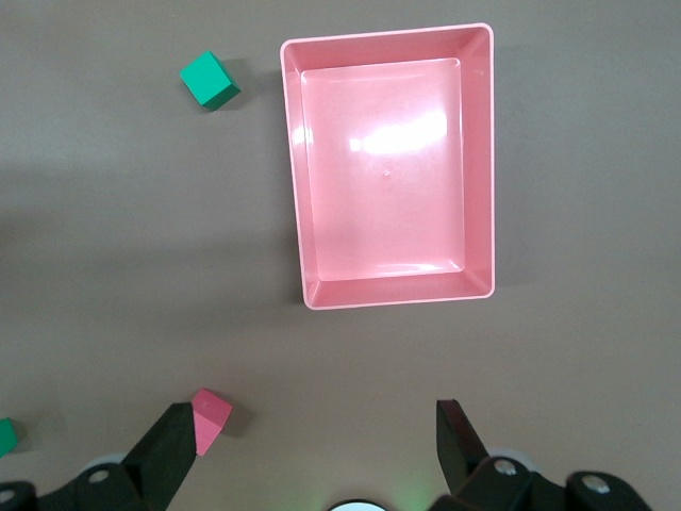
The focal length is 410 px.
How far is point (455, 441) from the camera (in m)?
0.122
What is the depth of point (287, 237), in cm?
60.4
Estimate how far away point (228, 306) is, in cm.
62.8
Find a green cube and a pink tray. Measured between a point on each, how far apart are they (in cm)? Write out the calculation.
Green cube: pixel (206, 77), depth ≈ 51.5 cm
Pink tray: pixel (391, 109), depth ≈ 56.1 cm
Offset across the image ≈ 23.8 cm
Depth offset = 56.1 - 51.5 = 4.6 cm
Straight-line distance = √(offset across the image² + depth offset²) = √(23.8² + 4.6²) = 24.2 cm
